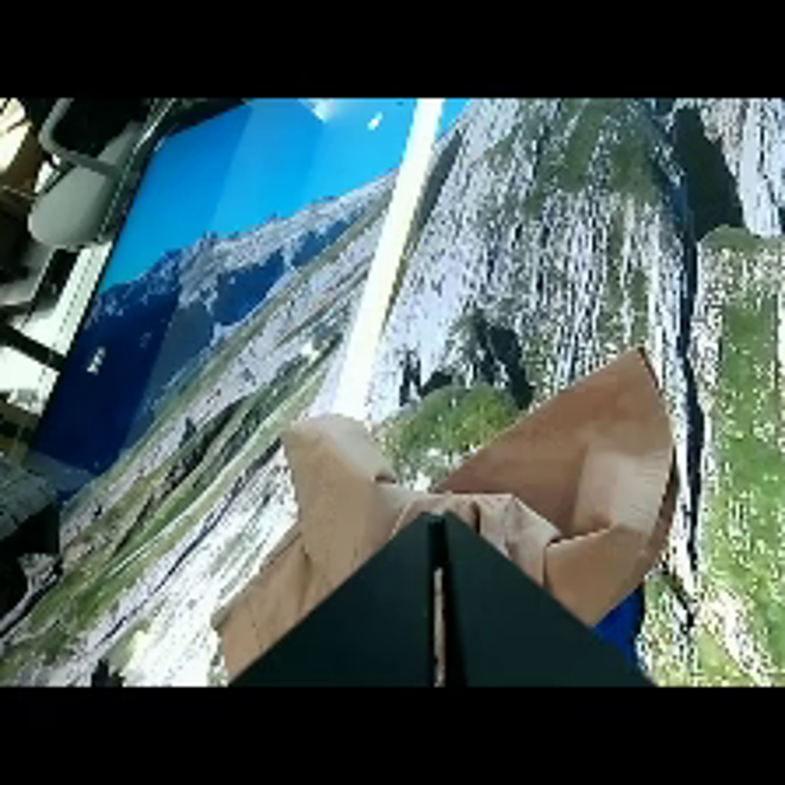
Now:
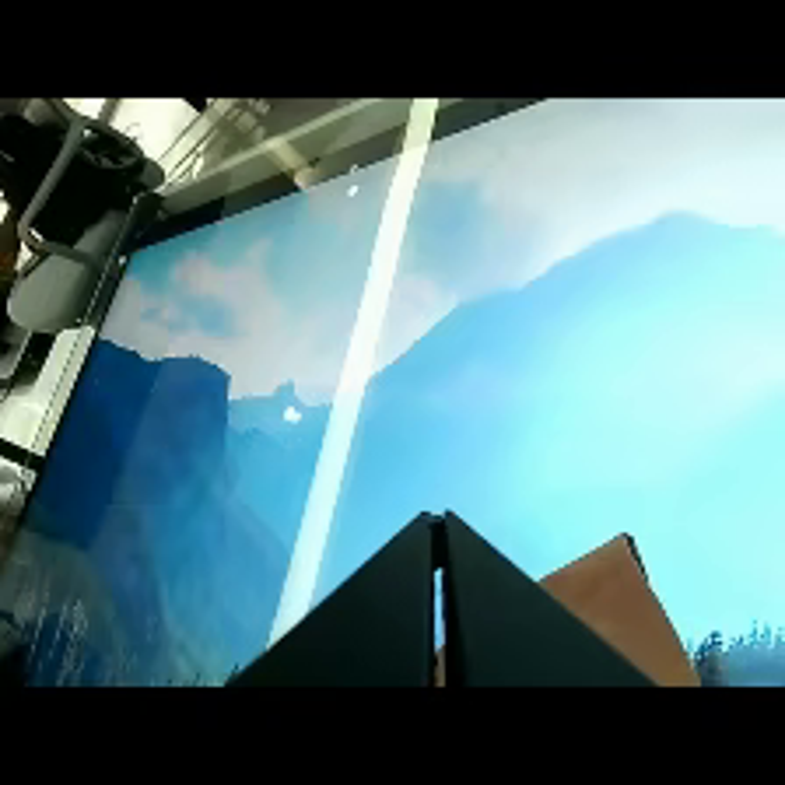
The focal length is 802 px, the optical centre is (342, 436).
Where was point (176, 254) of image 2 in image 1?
[203, 141]
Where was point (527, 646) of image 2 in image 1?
on the gripper
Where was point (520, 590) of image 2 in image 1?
on the gripper
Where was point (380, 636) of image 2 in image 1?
on the gripper
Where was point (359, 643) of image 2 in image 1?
on the gripper
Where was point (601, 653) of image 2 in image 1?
on the gripper
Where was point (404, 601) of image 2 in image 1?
on the gripper
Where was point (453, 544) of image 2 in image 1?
on the gripper
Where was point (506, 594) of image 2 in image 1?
on the gripper
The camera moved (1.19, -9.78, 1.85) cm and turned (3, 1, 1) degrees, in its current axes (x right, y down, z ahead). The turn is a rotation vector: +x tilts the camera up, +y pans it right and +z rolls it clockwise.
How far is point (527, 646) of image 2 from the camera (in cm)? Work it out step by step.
Same point in image 1: it moves with the camera, so can't triangulate
Depth ≈ 10.7 cm
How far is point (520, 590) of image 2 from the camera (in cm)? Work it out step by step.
Same point in image 1: it moves with the camera, so can't triangulate
Depth ≈ 12.5 cm
